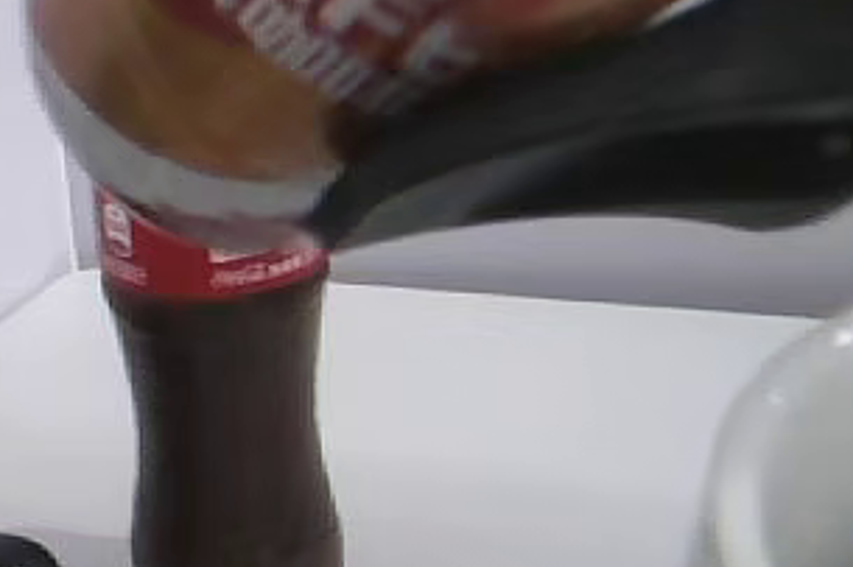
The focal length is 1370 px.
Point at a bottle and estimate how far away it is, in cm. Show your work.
Location: (233, 526)
Opposite edges: (139, 429), (315, 420)
Apparent span = √((315 - 139)² + (429 - 420)²) = 176 px
Actual span ≈ 4.9 cm
Depth = focal length · actual span / apparent span = 1370 · 4.9 / 176 = 38.1 cm
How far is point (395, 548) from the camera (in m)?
0.439
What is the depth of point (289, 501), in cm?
38.1
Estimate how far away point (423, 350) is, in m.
0.581
